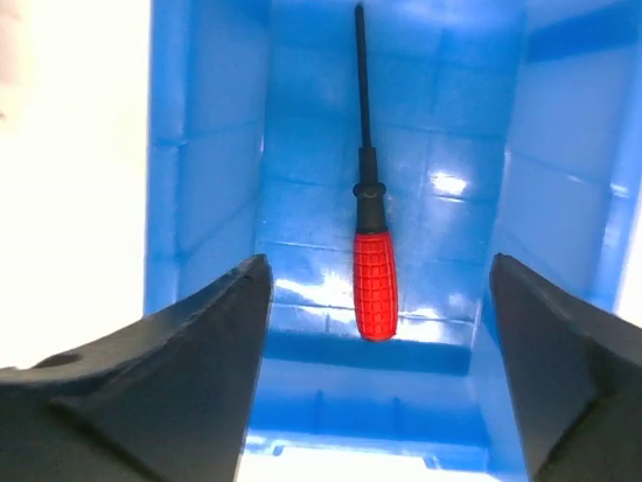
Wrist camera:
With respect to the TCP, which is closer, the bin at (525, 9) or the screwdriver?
screwdriver
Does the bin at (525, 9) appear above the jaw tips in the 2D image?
yes
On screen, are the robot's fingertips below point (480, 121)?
yes
